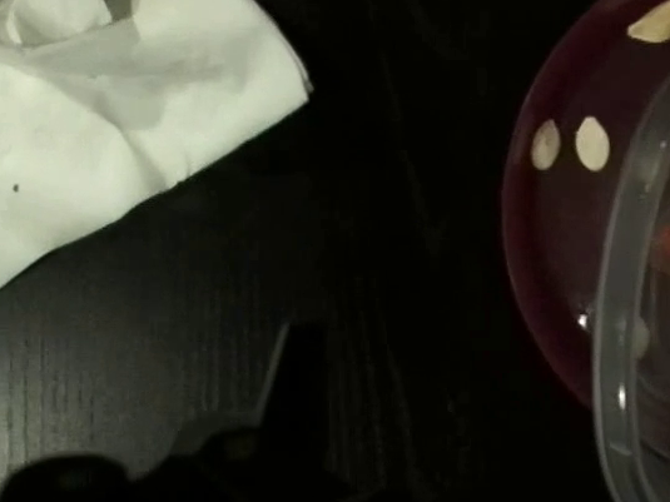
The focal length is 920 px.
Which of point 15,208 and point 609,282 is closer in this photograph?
point 609,282

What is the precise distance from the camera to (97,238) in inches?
13.21

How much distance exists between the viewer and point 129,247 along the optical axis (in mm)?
335

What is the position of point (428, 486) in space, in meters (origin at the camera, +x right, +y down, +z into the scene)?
(0.035, 0.088, 0.341)

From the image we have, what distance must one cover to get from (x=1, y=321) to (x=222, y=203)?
0.297 ft

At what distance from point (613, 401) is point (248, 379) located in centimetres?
14.2

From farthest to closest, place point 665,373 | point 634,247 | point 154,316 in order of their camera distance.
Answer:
point 154,316 → point 665,373 → point 634,247

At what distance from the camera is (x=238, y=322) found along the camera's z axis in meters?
0.337

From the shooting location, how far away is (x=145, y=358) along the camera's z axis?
339mm

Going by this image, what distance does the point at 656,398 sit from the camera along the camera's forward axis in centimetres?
28.7

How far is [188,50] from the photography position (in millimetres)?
294

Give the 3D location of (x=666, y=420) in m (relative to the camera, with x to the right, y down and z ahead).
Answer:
(0.100, 0.051, 0.270)

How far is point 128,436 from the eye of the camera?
34.3 centimetres

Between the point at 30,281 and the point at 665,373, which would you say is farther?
the point at 30,281

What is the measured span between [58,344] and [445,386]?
142 millimetres

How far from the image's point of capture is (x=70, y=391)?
342 millimetres

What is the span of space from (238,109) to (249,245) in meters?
0.053

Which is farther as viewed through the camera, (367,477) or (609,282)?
(367,477)

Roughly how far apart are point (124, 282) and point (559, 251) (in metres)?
0.157

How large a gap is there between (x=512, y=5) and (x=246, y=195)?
0.116 m

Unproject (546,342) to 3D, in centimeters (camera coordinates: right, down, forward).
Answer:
(7.4, 3.2, 31.6)

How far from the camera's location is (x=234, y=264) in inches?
13.17

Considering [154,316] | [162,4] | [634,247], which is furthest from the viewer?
[154,316]
